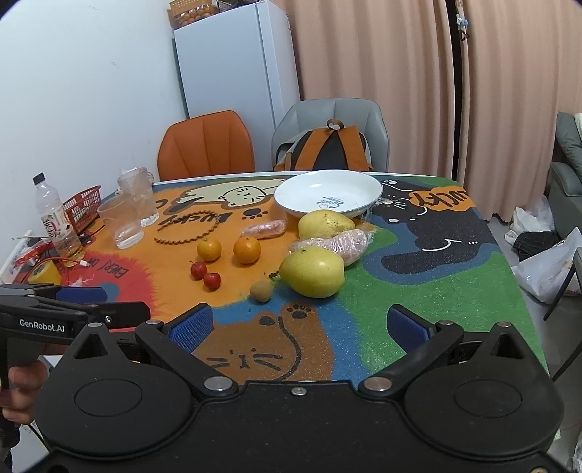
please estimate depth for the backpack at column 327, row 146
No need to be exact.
0.92 meters.
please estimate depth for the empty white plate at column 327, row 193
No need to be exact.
0.56 meters.
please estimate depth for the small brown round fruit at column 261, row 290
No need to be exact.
0.33 meters.
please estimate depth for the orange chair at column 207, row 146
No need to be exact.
1.23 meters.
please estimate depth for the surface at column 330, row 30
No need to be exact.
1.27 meters.
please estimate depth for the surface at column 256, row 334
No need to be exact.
0.30 meters.
